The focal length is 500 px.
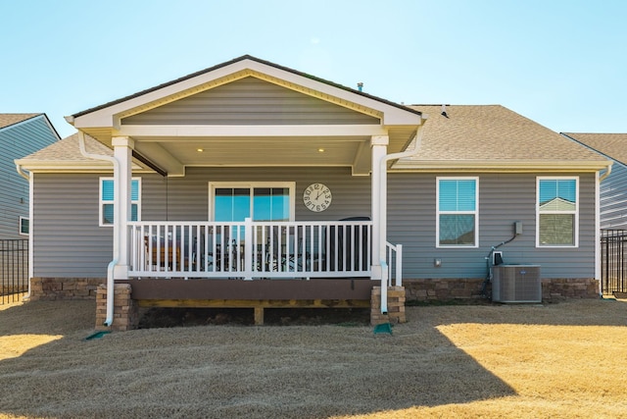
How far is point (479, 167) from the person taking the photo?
9727 mm

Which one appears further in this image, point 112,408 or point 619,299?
point 619,299

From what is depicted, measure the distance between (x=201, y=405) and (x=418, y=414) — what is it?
5.33ft

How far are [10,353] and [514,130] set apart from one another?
411 inches

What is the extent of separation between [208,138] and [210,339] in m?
2.91

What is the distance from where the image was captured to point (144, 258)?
7336mm

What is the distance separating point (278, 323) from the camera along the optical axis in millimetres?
7547

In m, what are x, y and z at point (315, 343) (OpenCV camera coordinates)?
(0.03, 1.57, 5.90)

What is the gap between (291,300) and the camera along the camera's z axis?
7.20 meters

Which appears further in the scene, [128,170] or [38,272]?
[38,272]

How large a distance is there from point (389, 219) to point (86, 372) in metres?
6.43

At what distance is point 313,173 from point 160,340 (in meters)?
4.93

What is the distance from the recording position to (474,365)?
4969 millimetres

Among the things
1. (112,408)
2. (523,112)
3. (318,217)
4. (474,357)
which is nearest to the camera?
(112,408)

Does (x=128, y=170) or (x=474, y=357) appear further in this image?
(x=128, y=170)

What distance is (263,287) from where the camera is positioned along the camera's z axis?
23.3ft

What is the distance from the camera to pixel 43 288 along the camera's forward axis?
10008 mm

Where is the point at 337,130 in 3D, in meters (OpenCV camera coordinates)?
(0.34, -1.12, 7.17)

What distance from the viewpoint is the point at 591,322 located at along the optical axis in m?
7.30

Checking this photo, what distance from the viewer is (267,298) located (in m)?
7.12

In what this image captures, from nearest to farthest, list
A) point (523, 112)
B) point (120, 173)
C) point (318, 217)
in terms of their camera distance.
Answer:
point (120, 173), point (318, 217), point (523, 112)

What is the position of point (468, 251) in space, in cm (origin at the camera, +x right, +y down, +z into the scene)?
(304, 82, 984)

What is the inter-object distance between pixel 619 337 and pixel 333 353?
12.2 feet
